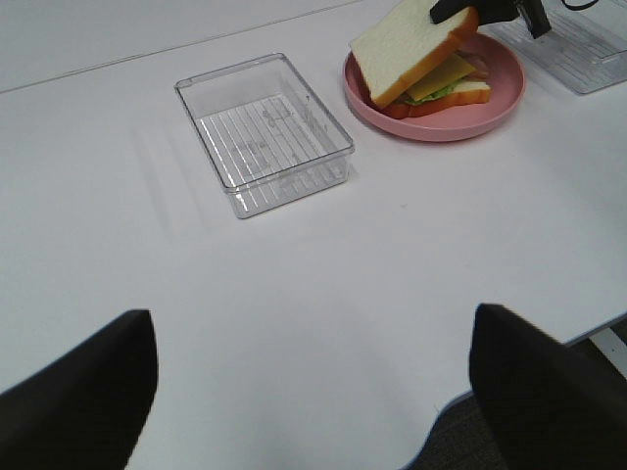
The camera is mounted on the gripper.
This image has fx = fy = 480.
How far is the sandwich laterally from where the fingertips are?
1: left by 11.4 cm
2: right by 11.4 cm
2: right by 11.4 cm
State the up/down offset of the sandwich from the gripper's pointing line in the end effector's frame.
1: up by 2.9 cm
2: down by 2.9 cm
1: up by 2.9 cm
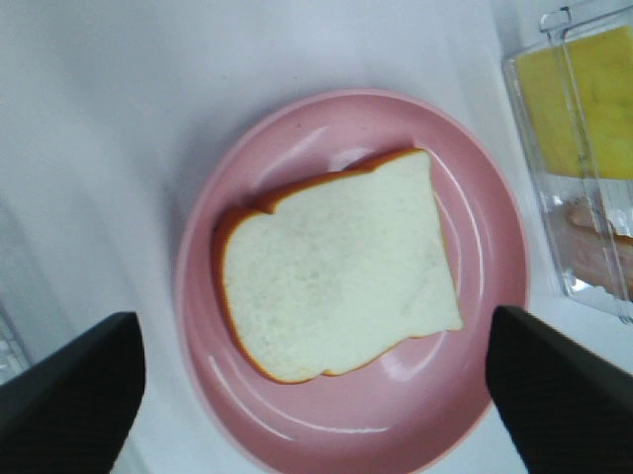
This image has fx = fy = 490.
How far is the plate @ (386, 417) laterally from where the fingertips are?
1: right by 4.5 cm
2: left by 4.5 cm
1: right by 4.5 cm
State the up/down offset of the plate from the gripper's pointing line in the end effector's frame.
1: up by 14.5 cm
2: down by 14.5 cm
2: down by 14.5 cm
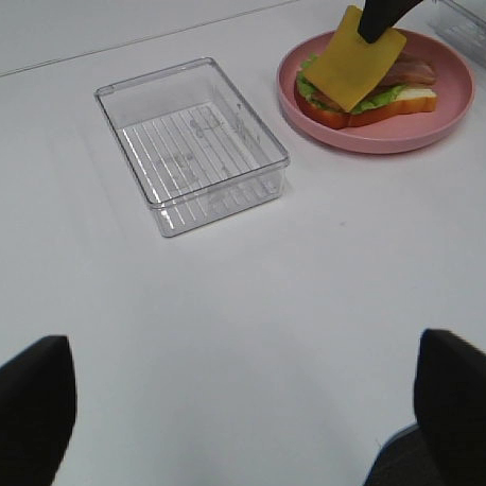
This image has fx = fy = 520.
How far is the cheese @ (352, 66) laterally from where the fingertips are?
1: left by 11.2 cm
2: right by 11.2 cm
2: right by 11.2 cm
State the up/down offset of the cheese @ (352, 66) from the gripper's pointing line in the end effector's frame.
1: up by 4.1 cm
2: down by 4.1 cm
1: up by 4.1 cm
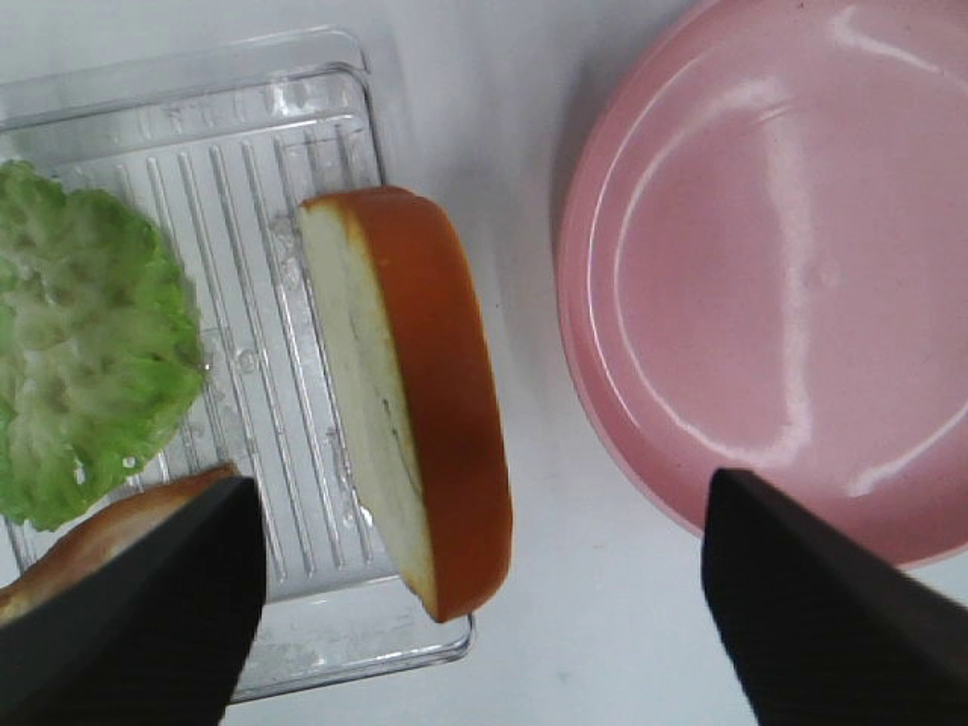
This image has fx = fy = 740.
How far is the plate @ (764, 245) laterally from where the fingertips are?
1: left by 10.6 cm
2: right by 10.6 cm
2: right by 10.6 cm
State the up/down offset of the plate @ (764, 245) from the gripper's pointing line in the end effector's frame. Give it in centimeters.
Up by 0.4 cm.
